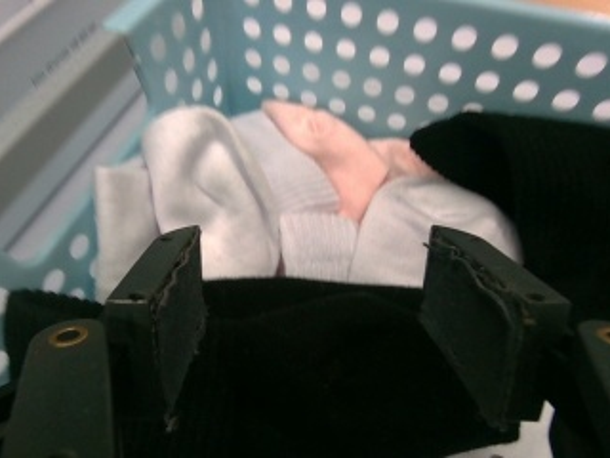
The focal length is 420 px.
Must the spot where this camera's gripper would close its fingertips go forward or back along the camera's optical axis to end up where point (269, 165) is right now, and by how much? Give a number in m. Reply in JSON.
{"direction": "forward", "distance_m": 0.071}

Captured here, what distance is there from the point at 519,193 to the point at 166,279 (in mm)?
126

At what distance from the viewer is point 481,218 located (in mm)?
160

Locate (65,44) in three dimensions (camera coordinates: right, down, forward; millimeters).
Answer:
(-102, -79, 169)

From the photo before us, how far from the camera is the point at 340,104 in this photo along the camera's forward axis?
204 millimetres

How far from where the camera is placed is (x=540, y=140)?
0.482ft

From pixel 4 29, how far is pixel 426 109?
0.172 metres

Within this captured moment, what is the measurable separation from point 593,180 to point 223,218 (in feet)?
0.428

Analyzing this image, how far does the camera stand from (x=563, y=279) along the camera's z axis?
0.529ft

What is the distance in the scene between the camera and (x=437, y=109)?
189 mm

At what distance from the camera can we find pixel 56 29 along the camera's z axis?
6.35 inches

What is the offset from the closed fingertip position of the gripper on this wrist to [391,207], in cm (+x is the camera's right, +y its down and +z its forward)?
(3.1, -1.7, 4.7)

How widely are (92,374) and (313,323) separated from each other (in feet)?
0.202

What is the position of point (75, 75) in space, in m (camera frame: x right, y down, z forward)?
(-0.072, -0.048, 0.124)

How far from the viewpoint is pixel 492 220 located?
0.160 metres

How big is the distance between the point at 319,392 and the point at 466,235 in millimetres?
52

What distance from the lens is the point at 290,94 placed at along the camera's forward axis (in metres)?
0.210

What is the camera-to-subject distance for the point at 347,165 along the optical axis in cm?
18.5

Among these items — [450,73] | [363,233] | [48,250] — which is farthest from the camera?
[450,73]

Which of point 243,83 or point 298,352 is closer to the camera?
point 298,352

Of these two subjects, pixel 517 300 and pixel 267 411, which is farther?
pixel 267 411

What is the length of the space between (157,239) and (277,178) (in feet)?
0.299

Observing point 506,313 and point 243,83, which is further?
point 243,83

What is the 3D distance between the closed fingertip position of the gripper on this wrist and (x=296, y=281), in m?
0.023

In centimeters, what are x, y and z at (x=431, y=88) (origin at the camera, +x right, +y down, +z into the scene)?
(5.4, -6.1, 18.3)

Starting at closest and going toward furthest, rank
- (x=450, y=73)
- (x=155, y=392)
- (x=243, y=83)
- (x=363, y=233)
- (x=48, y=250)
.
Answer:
(x=155, y=392)
(x=48, y=250)
(x=363, y=233)
(x=450, y=73)
(x=243, y=83)

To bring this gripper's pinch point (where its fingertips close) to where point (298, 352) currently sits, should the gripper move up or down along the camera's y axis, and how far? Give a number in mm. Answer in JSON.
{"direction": "down", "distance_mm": 23}
